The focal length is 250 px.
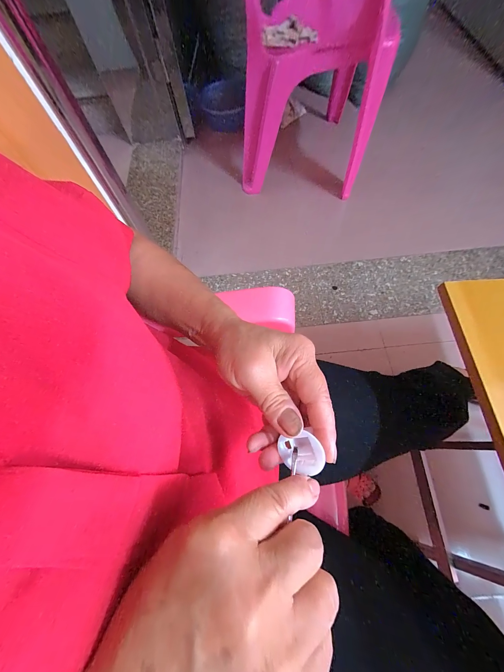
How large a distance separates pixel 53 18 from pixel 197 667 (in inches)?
66.79

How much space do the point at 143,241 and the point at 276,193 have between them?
133.1 cm

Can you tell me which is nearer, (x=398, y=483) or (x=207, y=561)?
(x=207, y=561)

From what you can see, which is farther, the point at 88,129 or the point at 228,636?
the point at 88,129

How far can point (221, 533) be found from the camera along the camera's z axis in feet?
0.35

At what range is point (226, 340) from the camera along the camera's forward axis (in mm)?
192

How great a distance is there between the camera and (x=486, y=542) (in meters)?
0.65

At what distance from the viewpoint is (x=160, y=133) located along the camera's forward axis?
1189 mm

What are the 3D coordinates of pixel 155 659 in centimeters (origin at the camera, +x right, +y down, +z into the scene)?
(-3.6, 12.2, 9.3)

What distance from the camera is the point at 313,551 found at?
11.9 centimetres

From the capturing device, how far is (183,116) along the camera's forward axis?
1083 mm

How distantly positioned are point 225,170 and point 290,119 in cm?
36.2

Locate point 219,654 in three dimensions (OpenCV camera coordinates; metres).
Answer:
(-0.012, 0.115, 0.088)

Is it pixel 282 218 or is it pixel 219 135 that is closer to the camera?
pixel 219 135

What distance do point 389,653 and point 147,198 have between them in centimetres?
134.3

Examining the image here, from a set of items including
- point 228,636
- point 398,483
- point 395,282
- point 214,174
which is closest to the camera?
point 228,636

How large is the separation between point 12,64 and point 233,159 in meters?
0.93

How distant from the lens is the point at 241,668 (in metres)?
0.09

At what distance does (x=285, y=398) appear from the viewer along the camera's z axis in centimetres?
17.2

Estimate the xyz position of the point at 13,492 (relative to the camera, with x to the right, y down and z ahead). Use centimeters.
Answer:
(-10.3, 6.7, 10.6)

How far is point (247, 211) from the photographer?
151.6 cm

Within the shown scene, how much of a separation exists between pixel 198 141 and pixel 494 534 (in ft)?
5.67

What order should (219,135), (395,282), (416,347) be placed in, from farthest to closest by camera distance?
1. (219,135)
2. (395,282)
3. (416,347)
